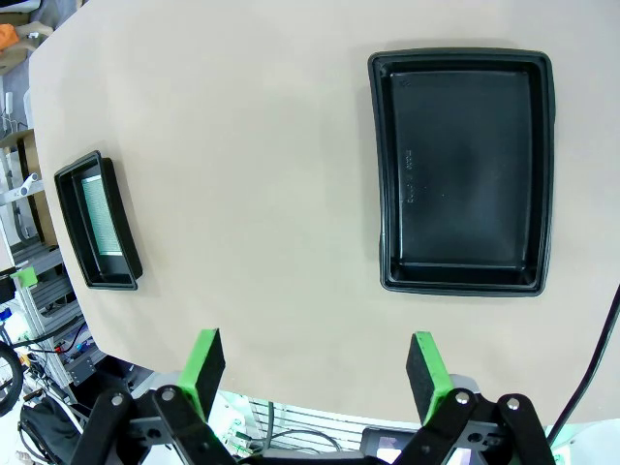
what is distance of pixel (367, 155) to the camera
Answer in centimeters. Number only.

28.4

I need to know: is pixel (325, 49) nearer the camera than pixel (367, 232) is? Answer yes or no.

Yes

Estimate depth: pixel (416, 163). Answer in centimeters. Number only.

26.8

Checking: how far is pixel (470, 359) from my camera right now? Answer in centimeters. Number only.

31.1

